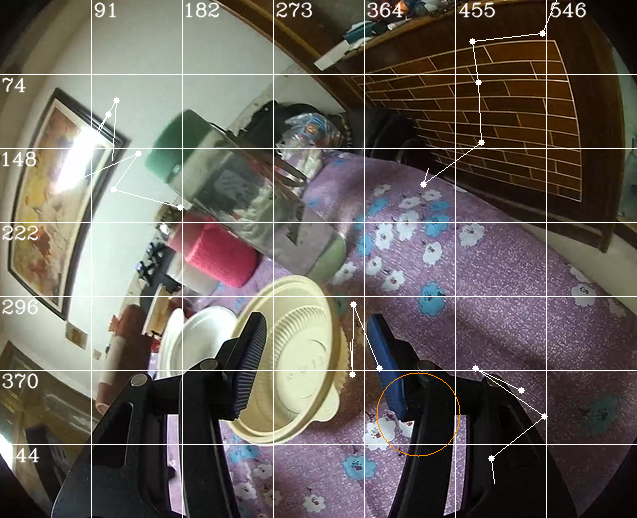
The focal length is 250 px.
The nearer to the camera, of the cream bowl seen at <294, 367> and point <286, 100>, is the cream bowl seen at <294, 367>.
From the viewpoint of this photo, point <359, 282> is 9 inches away.
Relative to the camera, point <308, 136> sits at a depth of 40 inches.
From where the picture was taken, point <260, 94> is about 54 inches away.
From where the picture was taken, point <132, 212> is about 55 inches away.
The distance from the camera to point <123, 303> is 64 inches.
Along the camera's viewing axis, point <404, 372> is 3 inches out.
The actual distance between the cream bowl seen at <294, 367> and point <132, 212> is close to 71 inches.
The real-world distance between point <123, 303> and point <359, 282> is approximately 88 inches.
